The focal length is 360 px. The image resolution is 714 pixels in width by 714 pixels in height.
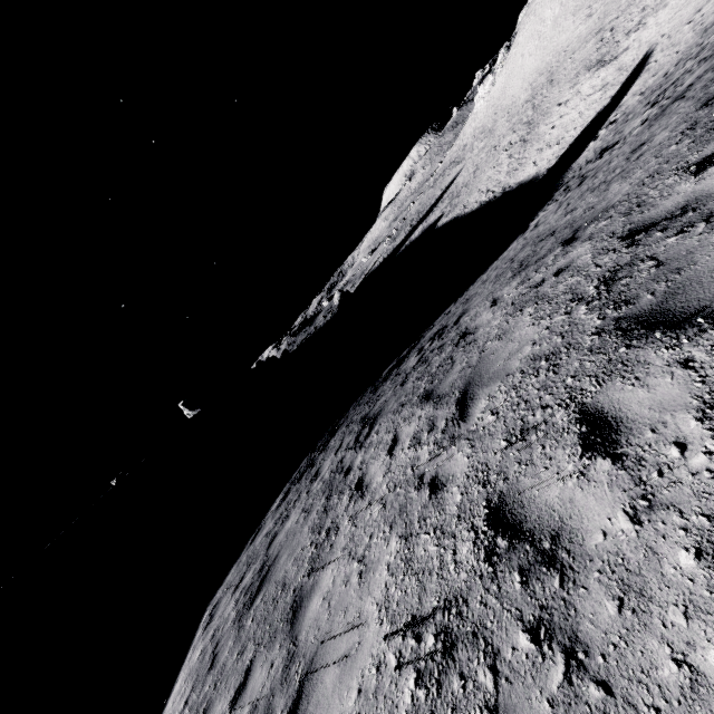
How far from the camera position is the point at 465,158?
69.0 m

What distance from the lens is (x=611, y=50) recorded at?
2942 centimetres

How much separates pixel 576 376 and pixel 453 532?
1.90 metres

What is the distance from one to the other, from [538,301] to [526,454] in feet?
10.8

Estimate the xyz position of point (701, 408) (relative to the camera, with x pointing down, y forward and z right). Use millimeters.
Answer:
(326, 2240, 2160)

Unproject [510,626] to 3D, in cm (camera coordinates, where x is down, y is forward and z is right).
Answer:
(178, 236, 101)

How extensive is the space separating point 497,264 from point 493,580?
48.6 ft

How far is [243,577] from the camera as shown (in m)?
8.94

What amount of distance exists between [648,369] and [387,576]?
3.19m

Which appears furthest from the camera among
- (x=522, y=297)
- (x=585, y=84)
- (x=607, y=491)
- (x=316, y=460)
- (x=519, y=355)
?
(x=585, y=84)

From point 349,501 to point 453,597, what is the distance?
3879mm

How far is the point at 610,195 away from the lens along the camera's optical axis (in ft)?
22.8

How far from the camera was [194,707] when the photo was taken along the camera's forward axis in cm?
580

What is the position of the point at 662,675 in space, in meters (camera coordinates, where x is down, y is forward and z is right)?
(1.45, 1.62, 1.39)

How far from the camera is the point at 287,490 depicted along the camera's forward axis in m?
12.5

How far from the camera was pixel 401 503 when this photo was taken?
475 cm

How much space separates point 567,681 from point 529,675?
0.78 feet

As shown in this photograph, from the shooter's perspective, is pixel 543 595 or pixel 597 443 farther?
pixel 597 443

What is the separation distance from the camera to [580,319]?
4.12m

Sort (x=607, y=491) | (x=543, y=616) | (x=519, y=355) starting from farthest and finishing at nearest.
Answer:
(x=519, y=355)
(x=607, y=491)
(x=543, y=616)

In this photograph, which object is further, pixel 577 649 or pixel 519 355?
pixel 519 355

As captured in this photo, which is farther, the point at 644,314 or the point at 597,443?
the point at 644,314

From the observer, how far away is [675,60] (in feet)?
55.8
